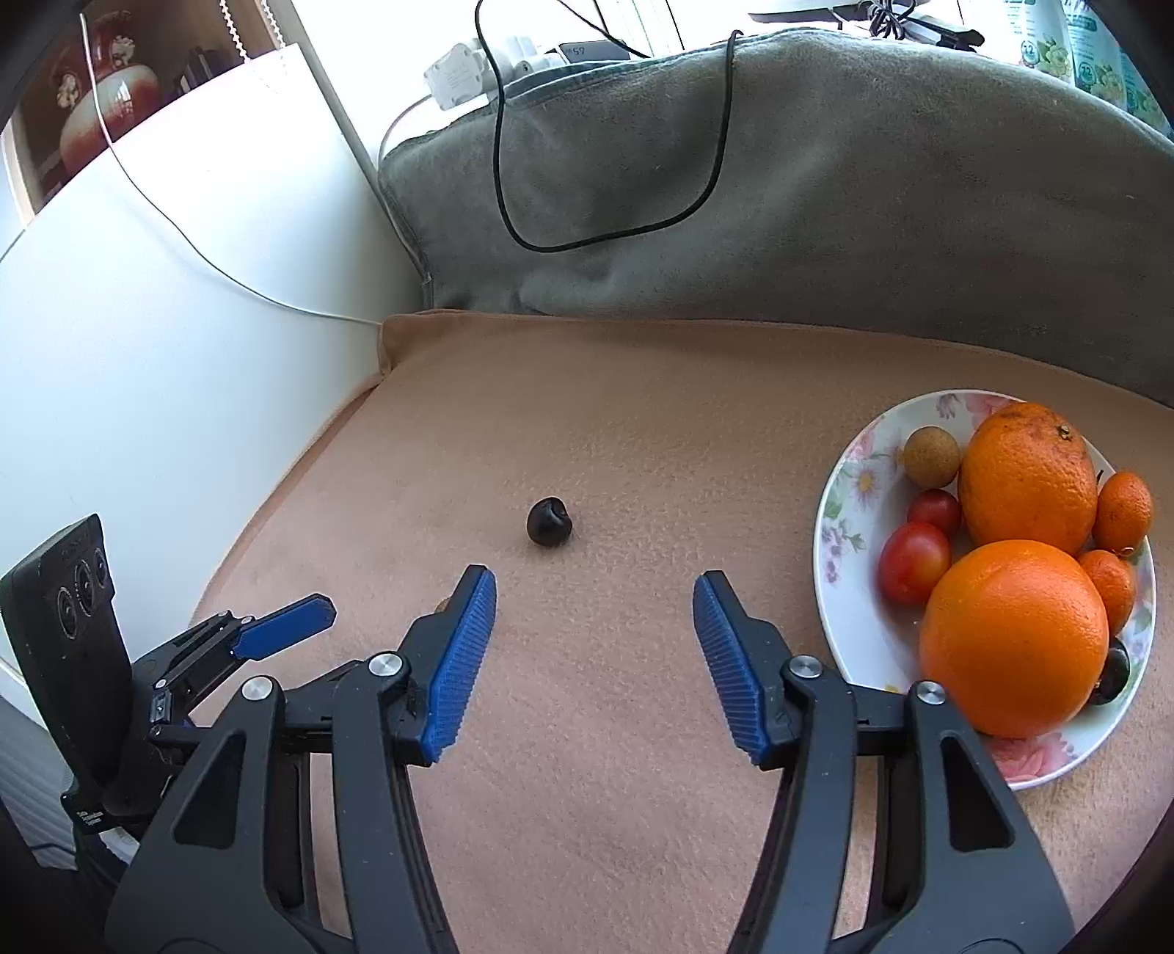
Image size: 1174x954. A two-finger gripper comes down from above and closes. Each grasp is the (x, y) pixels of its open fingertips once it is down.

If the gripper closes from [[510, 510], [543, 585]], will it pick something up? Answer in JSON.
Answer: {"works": false, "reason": "slips"}

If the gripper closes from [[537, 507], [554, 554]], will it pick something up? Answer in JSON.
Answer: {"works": true}

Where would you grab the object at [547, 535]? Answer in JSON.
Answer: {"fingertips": [[514, 541], [586, 514]]}

